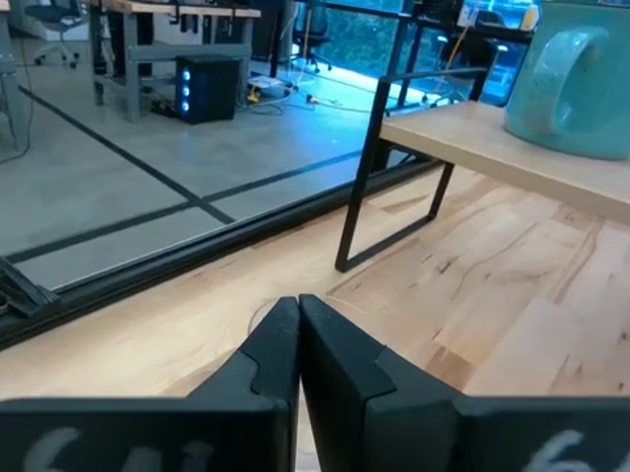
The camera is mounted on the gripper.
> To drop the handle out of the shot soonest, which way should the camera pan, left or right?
left
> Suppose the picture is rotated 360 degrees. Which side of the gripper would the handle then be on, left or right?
right
